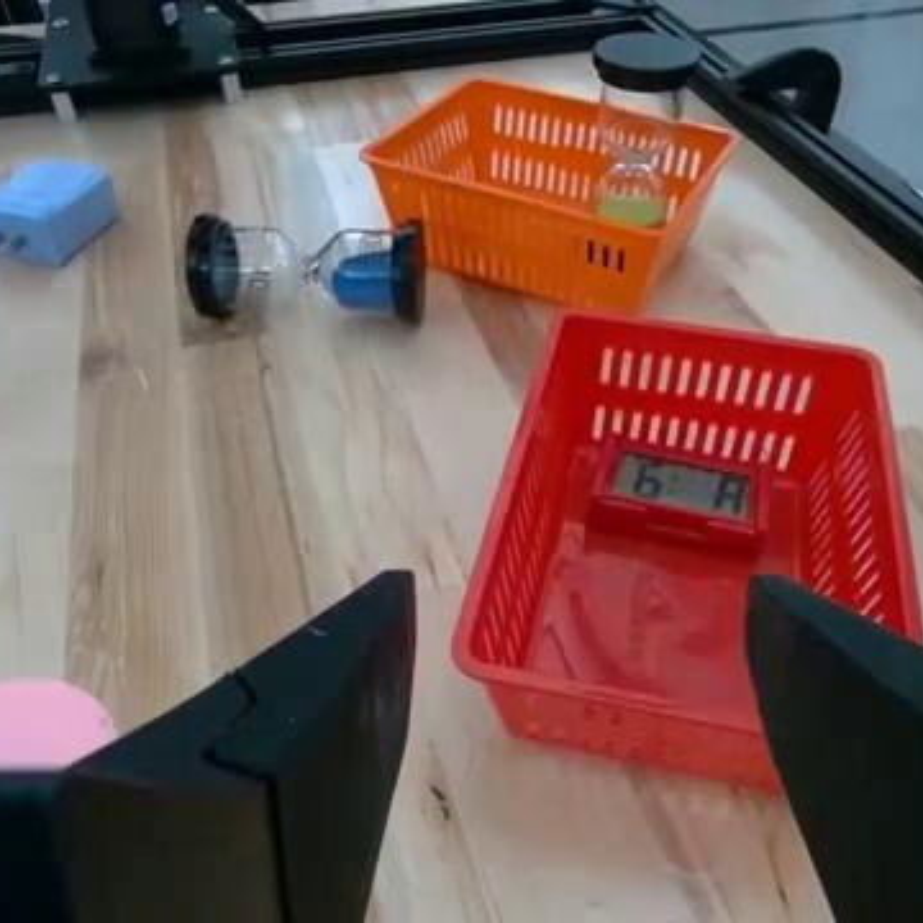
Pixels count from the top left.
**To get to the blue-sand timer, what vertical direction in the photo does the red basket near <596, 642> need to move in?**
Up.

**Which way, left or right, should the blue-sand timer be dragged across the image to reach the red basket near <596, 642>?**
Right.

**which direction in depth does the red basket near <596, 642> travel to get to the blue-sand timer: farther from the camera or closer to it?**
Farther.

